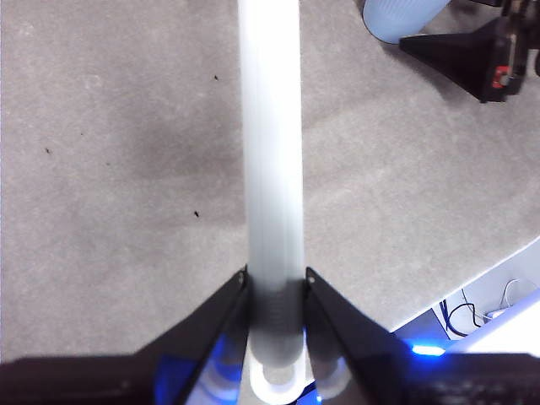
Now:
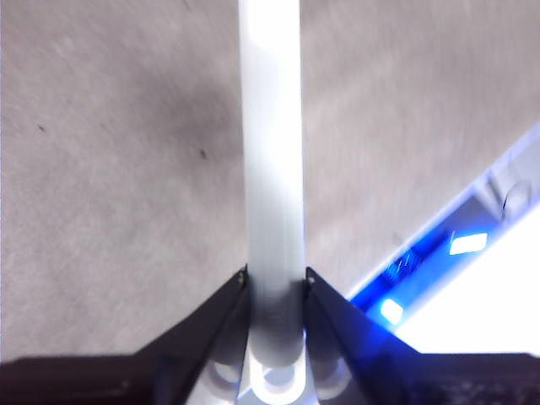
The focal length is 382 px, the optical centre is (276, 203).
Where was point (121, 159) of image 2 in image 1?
[117, 199]
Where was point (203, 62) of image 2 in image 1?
[218, 132]
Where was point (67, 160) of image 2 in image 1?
[63, 187]
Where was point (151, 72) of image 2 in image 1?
[168, 128]
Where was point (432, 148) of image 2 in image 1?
[402, 260]
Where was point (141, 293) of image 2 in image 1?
[96, 336]
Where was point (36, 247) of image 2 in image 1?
[4, 265]
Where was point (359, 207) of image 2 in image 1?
hidden
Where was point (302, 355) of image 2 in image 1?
moved
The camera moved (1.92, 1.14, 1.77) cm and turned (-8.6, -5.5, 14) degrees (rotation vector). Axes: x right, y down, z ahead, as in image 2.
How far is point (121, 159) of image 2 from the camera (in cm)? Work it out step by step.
Same point in image 1: (117, 199)
Lens distortion: small
Corrected for the turn = (117, 199) rotated by (8.6, 5.5, -14) degrees = (154, 176)
Shift in x = 154 - 121 = 33 px
Pixels from centre = 154 - 276 = -122 px
Depth = (focal length * move right - pixels from centre * move ahead) / shift = (382 * 1.92 - (-122) * 1.77) / 33 = (733.44 - (-215.94)) / 33 = 949.38 / 33 = 28.8 cm
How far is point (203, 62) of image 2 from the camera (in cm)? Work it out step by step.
Same point in image 1: (218, 132)
Lens distortion: small
Corrected for the turn = (218, 132) rotated by (8.6, 5.5, -14) degrees = (230, 85)
Shift in x = 230 - 203 = 27 px
Pixels from centre = 230 - 276 = -46 px
Depth = (focal length * move right - pixels from centre * move ahead) / shift = (382 * 1.92 - (-46) * 1.77) / 27 = (733.44 - (-81.42)) / 27 = 814.86 / 27 = 30.2 cm
